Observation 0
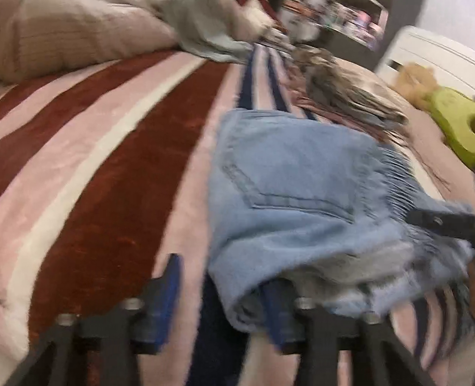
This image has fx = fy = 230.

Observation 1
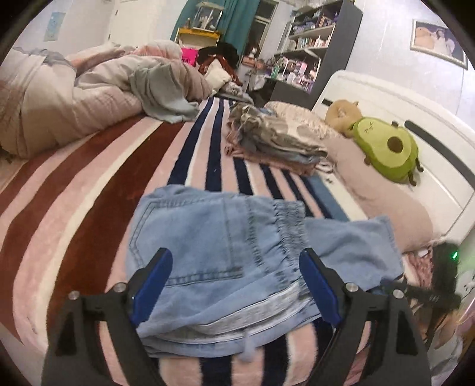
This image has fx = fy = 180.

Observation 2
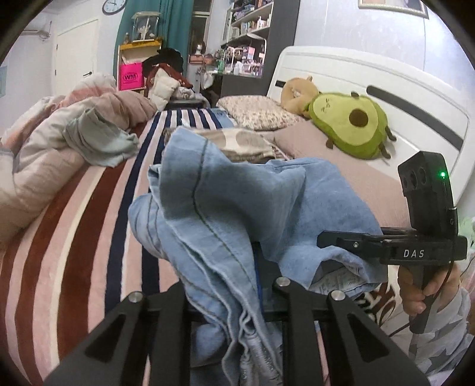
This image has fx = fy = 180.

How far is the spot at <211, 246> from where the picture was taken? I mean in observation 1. 19.1 cm
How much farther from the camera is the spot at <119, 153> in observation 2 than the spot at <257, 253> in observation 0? 41.0 cm
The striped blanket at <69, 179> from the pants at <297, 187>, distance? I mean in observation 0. 17.4 cm
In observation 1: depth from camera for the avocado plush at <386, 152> 56.2 cm
